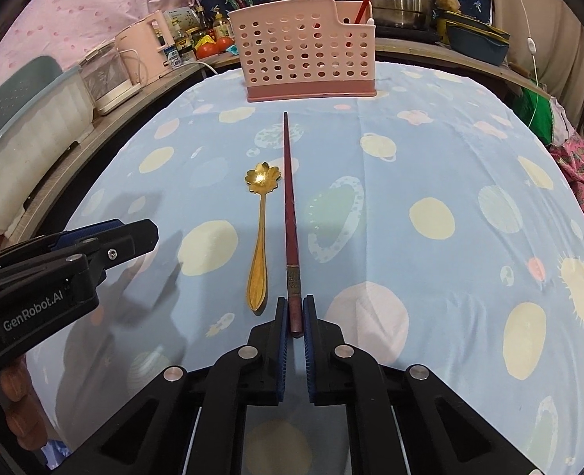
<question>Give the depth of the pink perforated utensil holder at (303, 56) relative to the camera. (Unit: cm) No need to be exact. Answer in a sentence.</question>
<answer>From where the picture was taken, the pink perforated utensil holder at (303, 56) is about 25 cm away.</answer>
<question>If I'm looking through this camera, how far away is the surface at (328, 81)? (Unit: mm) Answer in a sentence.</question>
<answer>Seen from the camera, the surface at (328, 81) lies at a depth of 271 mm.</answer>
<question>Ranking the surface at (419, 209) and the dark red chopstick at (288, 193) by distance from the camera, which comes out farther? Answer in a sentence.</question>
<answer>Comparing the surface at (419, 209) with the dark red chopstick at (288, 193), the object at greater depth is the dark red chopstick at (288, 193).</answer>
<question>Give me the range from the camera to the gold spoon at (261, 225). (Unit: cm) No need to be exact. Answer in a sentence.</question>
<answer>Relative to the camera, the gold spoon at (261, 225) sits at a depth of 17 cm.</answer>
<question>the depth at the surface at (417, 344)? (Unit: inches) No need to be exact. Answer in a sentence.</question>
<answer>In camera coordinates, the surface at (417, 344) has a depth of 4 in.</answer>
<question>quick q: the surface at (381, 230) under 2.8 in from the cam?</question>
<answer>no</answer>
